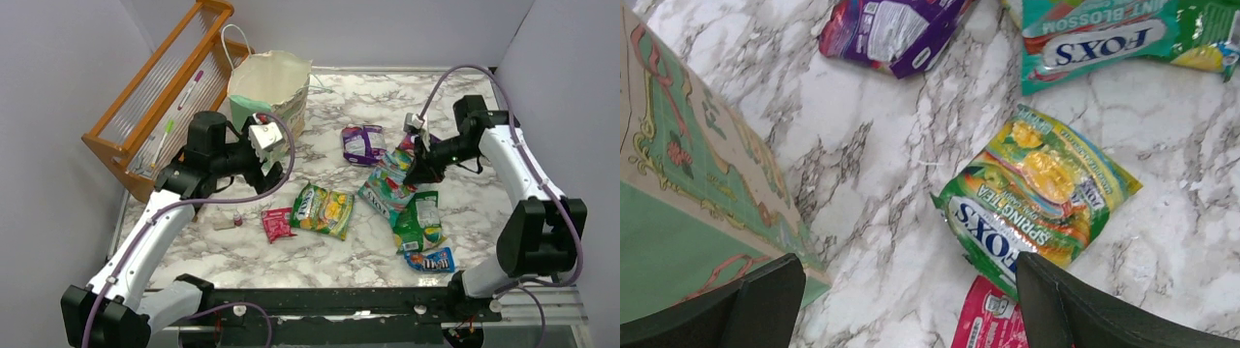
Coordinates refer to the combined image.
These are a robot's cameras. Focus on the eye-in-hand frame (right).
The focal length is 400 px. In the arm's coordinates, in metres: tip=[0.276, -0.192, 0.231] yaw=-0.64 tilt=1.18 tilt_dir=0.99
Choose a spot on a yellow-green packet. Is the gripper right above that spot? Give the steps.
Yellow-green packet: at (1037, 197)
Spot straight below the gripper: (953, 303)
Error right in the picture ≈ 0.074 m
Error up in the picture ≈ 0.084 m
Picture right, in the arm's axes = (cos(yaw), sin(yaw)) = (cos(-0.64), sin(-0.64)) = (0.802, -0.597)
Picture up, in the arm's axes = (-sin(yaw), cos(yaw)) = (0.597, 0.802)
Move = error right × picture right + error up × picture up = 0.074 × (0.802, -0.597) + 0.084 × (0.597, 0.802) = (0.109, 0.023) m
Goal = tip + move = (0.276, -0.192) + (0.109, 0.023) = (0.385, -0.169) m
Length of the move = √(0.109² + 0.023²) = 0.111 m
Lined up (within 0.02 m)? 0.111 ≥ 0.02, so no
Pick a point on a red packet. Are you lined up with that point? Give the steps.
Red packet: at (991, 340)
Spot straight below the gripper: (953, 303)
Error right in the picture ≈ 0.030 m
Error up in the picture ≈ -0.031 m
Picture right, in the arm's axes = (cos(yaw), sin(yaw)) = (cos(-0.64), sin(-0.64)) = (0.802, -0.597)
Picture up, in the arm's axes = (-sin(yaw), cos(yaw)) = (0.597, 0.802)
Move = error right × picture right + error up × picture up = 0.030 × (0.802, -0.597) + (-0.031) × (0.597, 0.802) = (0.006, -0.043) m
Goal = tip + move = (0.276, -0.192) + (0.006, -0.043) = (0.282, -0.235) m
Length of the move = √(0.006² + (-0.043)²) = 0.043 m
Lined up (within 0.02 m)? 0.043 ≥ 0.02, so no
